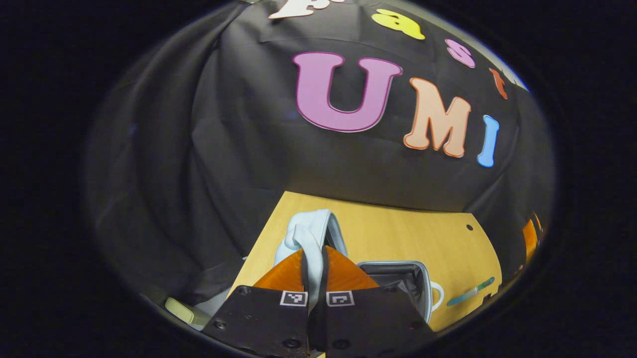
please estimate depth for the point at [363, 131]
About 0.471 m.
What's the extra depth of the point at [358, 134] beyond the point at [309, 257]?
About 0.365 m.
Estimate the distance that separates the point at [246, 80] and the point at [441, 103].
About 0.671 m.
What's the depth of the point at [369, 123] in this frame?
About 0.447 m.
